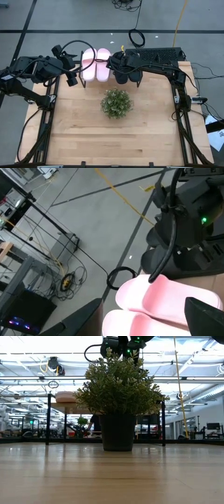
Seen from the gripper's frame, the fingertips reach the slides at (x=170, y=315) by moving 3.1 inches right, 6.2 inches down and 8.8 inches forward.
